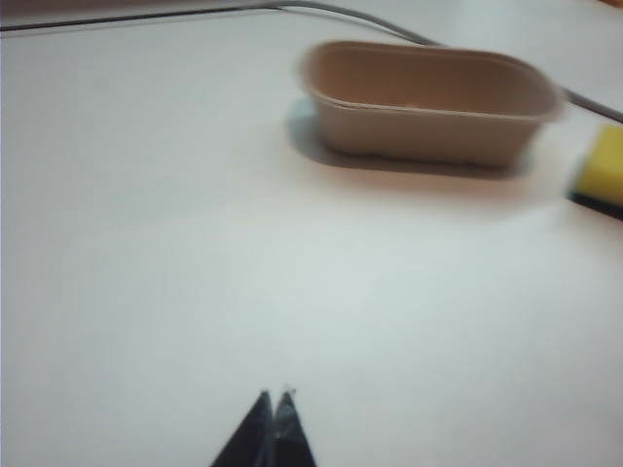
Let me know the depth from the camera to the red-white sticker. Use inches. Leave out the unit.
not in frame
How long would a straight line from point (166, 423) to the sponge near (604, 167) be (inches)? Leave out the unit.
11.5
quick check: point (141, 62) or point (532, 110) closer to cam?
point (532, 110)
